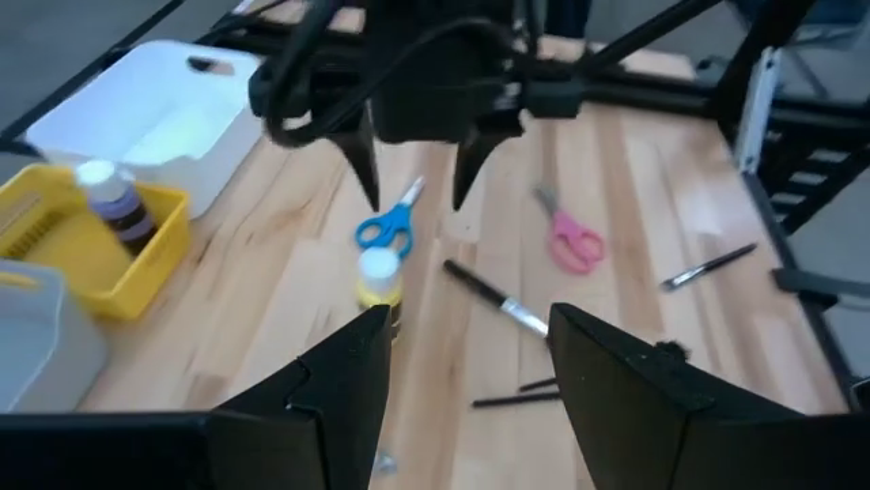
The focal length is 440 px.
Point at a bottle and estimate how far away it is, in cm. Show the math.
Position in the image: (113, 196)
Endpoints: (101, 216), (134, 187)
Span in the image = √((134 − 101)² + (216 − 187)²) = 44 px
Real span ≈ 3.3 cm
Distance = focal length × real span ÷ span in the image = 440 × 3.3 ÷ 44 = 33.0 cm
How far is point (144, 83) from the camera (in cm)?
49.3
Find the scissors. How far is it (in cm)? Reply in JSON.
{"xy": [390, 223], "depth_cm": 44.7}
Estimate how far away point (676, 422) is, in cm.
6.0
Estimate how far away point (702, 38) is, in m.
2.537
